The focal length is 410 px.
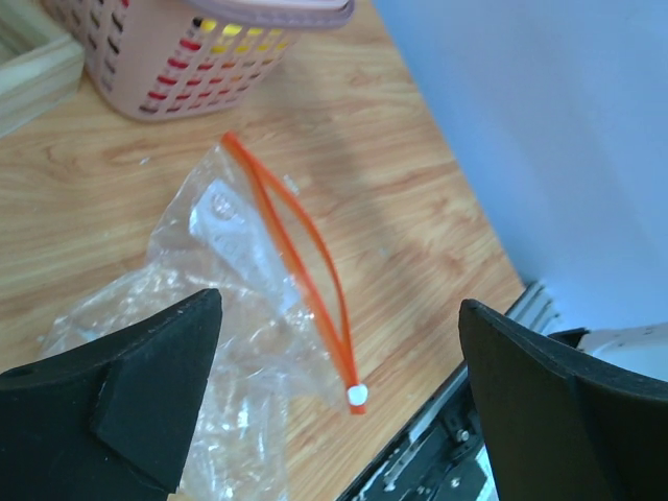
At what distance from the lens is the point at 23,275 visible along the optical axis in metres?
0.282

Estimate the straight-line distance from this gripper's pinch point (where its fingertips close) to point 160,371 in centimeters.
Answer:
6.6

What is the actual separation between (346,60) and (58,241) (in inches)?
18.96

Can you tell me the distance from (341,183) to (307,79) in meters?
0.155

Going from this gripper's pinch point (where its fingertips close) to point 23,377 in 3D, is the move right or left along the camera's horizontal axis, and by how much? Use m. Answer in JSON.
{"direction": "left", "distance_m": 0.054}

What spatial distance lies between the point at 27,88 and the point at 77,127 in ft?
0.178

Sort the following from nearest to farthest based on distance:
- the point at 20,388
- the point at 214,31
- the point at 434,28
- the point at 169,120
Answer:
1. the point at 20,388
2. the point at 214,31
3. the point at 169,120
4. the point at 434,28

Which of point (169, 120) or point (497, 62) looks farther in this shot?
point (497, 62)

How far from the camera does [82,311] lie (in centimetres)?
29.7

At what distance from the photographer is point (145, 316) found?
0.322 m

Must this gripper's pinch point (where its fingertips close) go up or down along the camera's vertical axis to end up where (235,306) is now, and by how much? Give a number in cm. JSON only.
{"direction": "down", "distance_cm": 2.9}

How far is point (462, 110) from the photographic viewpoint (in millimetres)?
758

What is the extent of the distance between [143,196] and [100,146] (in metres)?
0.054

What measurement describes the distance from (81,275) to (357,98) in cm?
44.5

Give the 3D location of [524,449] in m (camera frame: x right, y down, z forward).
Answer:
(0.043, 0.046, 0.095)

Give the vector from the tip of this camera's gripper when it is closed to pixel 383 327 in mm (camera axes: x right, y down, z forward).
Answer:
(51, 67, 330)

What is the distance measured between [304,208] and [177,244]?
0.508 ft

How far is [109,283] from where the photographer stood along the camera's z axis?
31.5 cm

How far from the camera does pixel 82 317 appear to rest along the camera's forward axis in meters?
0.296

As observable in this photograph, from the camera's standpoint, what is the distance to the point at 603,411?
6.7cm

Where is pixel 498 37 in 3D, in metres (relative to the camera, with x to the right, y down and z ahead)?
(0.266, -0.366, 0.680)

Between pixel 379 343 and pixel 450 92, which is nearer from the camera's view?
pixel 379 343

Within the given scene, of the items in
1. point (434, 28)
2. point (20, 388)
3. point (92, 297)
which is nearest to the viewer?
point (20, 388)

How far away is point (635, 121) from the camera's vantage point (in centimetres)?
59.8

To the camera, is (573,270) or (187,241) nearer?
(187,241)

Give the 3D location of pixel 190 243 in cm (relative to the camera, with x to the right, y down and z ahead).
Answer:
(-13.5, -0.9, 36.7)

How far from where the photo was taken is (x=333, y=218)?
1.603 feet
